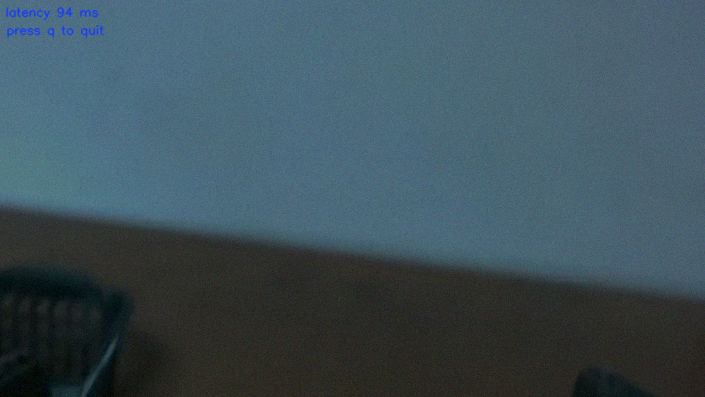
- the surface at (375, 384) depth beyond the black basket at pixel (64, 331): 95 millimetres
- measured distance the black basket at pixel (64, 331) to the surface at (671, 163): 638 millimetres
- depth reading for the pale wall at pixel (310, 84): 587 millimetres
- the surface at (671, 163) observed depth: 653 millimetres
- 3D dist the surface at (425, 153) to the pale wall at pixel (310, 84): 148 millimetres
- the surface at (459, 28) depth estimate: 578 millimetres
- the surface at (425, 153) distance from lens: 626 millimetres
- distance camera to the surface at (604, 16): 587 millimetres
